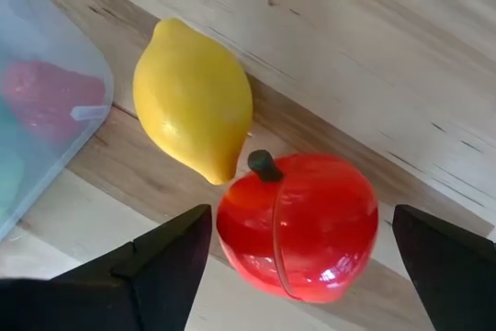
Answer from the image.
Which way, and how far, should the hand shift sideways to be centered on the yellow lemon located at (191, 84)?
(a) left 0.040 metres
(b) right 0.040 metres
a
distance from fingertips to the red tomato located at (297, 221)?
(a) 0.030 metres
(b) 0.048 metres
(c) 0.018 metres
c
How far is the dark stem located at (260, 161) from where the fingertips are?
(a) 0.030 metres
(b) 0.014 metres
a
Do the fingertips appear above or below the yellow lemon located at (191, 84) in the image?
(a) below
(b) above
a
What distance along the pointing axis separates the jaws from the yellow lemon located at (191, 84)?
0.006 metres
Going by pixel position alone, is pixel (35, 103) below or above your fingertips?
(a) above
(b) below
a
